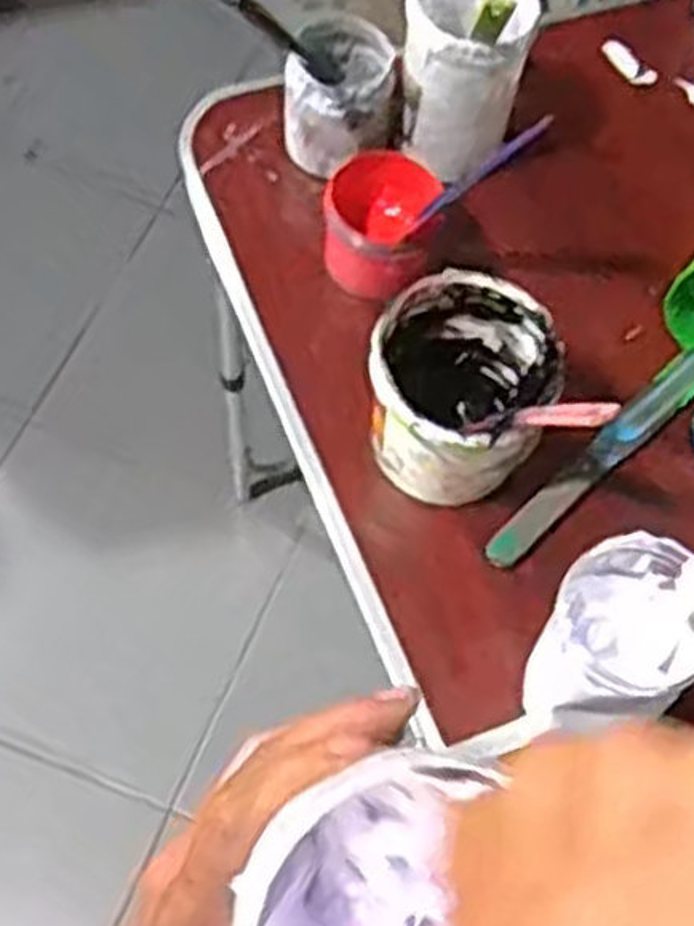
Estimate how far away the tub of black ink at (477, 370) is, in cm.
85.2
